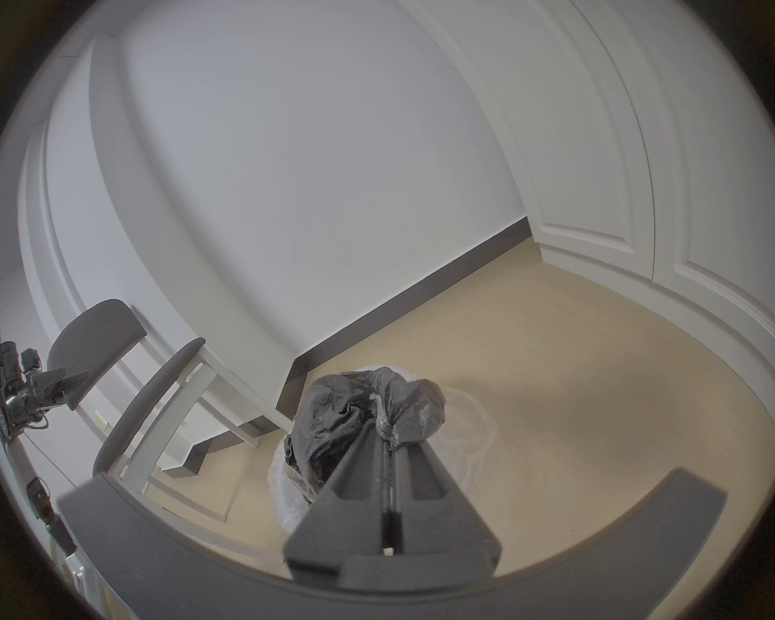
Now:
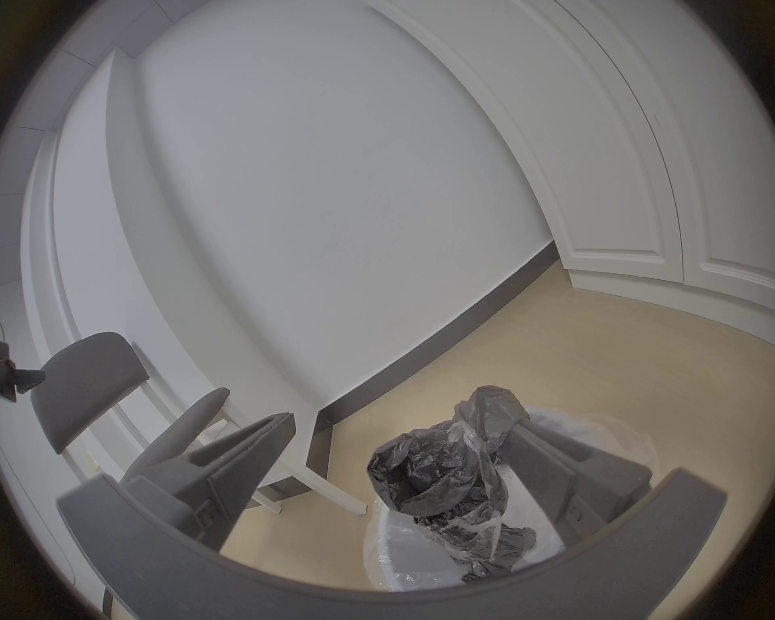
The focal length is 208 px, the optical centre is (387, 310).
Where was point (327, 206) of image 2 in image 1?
[297, 170]
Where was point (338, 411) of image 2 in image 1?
[313, 359]
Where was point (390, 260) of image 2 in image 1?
[357, 222]
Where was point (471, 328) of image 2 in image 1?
[437, 291]
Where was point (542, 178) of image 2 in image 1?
[514, 146]
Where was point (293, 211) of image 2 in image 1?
[266, 176]
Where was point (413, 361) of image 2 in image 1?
[379, 318]
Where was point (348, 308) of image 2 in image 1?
[317, 267]
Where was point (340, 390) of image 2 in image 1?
[313, 341]
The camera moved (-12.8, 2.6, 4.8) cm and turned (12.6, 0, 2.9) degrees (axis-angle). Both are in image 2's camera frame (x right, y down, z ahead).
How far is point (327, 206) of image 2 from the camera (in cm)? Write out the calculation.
In image 1: (297, 170)
Lens distortion: too large to triangulate
Depth by eye ≈ 63.9 cm
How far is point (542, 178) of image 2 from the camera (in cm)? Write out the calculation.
In image 1: (514, 146)
Lens distortion: too large to triangulate
Depth by eye ≈ 44.6 cm
